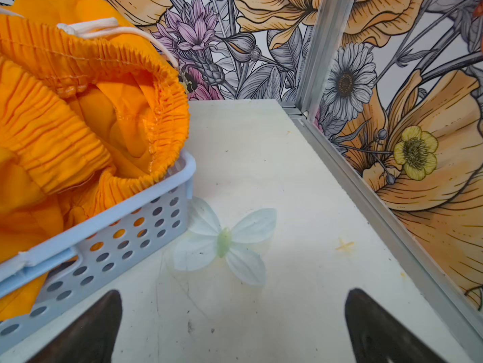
Pulling the pale blue perforated basket @ (x=135, y=227) to centre it in the picture: is the leading edge its right or left side? Right
Measured horizontally, which side edge of the photo is a longer distance from the cloth @ (x=52, y=117): left or right? Right
Suppose the white drawstring @ (x=81, y=30) stays put and the gripper edges right from the camera's view. Does the gap between them shrink? No
